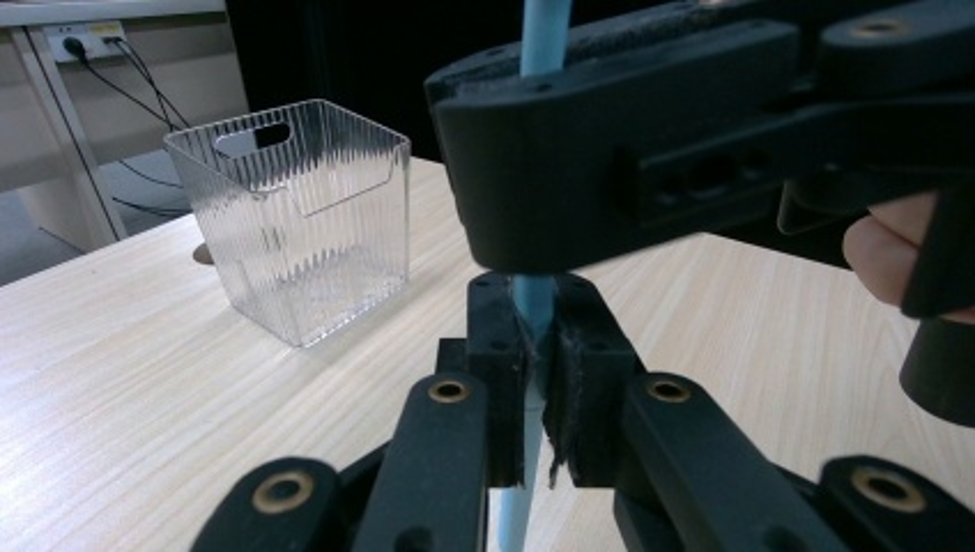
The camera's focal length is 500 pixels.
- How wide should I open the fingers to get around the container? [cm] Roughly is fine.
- 13 centimetres
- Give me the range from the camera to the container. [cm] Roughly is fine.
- Its depth is about 35 centimetres.
